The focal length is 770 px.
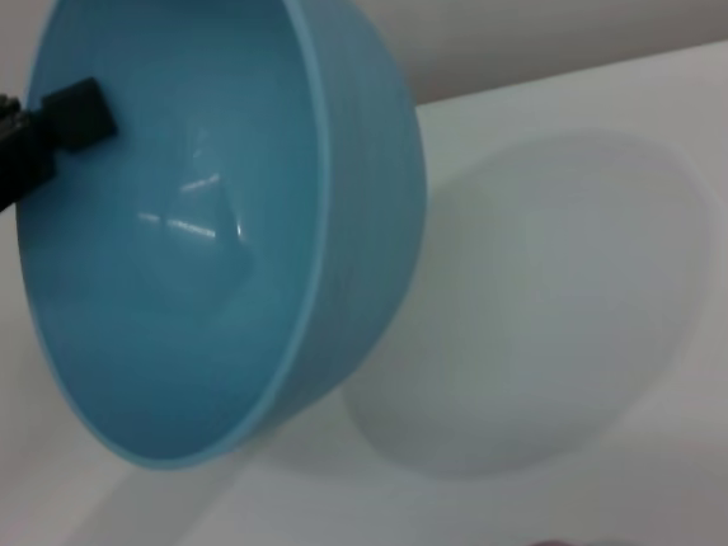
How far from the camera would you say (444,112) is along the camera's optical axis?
1.509ft

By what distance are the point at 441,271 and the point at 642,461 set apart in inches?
5.69

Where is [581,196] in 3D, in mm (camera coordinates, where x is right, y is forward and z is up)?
(109, 386, 39)

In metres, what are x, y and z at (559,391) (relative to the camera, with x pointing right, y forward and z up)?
(0.085, 0.335, -0.052)

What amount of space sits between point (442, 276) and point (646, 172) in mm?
111

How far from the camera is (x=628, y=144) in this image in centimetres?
38.6

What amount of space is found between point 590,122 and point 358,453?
208 mm

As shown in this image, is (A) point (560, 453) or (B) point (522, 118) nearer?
(A) point (560, 453)

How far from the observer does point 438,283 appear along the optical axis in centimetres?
40.2

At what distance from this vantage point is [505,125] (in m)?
0.435

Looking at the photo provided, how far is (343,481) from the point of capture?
0.360 metres

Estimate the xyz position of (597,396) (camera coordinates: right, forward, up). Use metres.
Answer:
(0.098, 0.326, -0.052)

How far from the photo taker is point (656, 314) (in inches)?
13.12

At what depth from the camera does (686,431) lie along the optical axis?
0.300m

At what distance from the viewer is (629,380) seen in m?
0.323

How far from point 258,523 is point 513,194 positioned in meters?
0.211

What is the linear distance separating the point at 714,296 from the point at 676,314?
0.054 ft

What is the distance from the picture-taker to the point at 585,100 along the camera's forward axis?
1.352 feet

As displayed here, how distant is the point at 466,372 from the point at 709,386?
10.5cm
